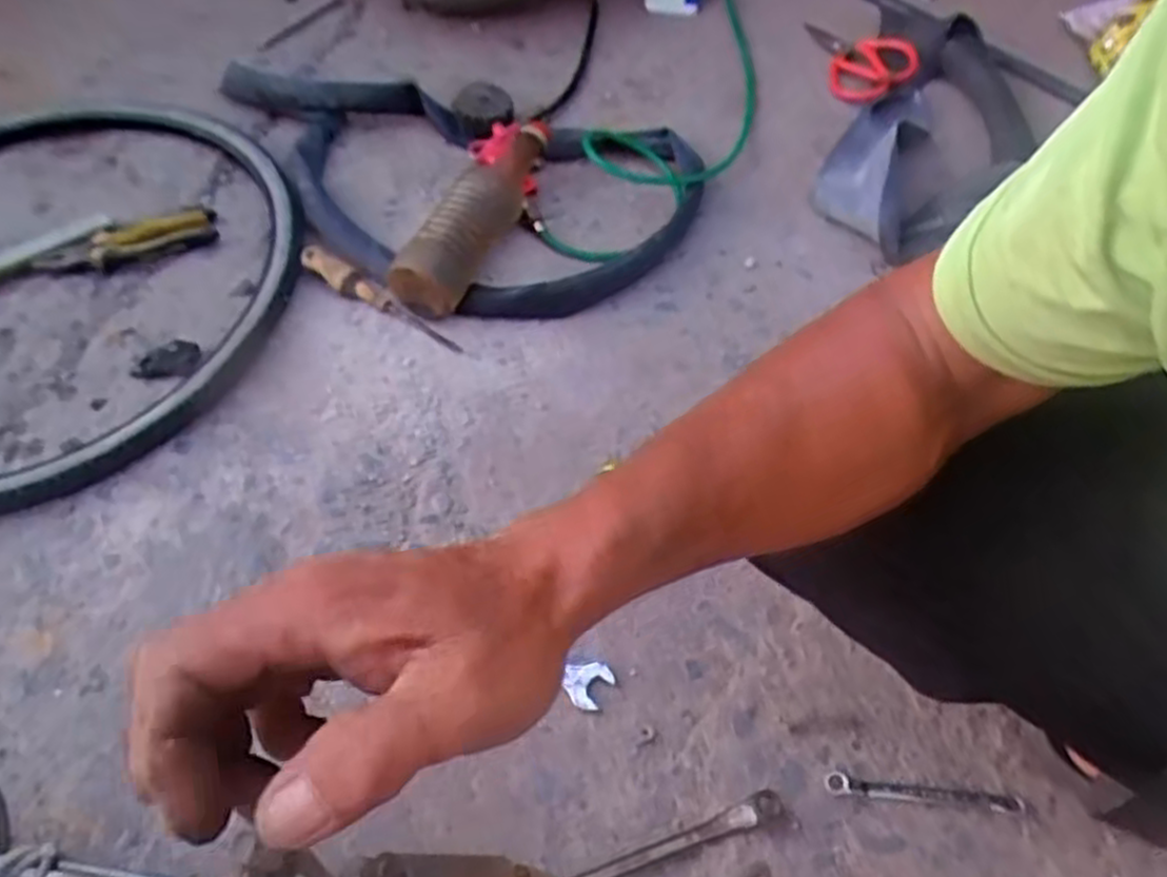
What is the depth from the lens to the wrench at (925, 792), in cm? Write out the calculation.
Edge pixels: (823, 782), (1023, 802)
Actual span across the line of sight: about 14.7 cm
Span in pixels = sqrt((1023 - 823)^2 + (802 - 782)^2) = 201 px
Focal length: about 810 px
Distance from the camera = focal length * actual span / span in pixels = 810 * 14.7 / 201 = 59.2 cm
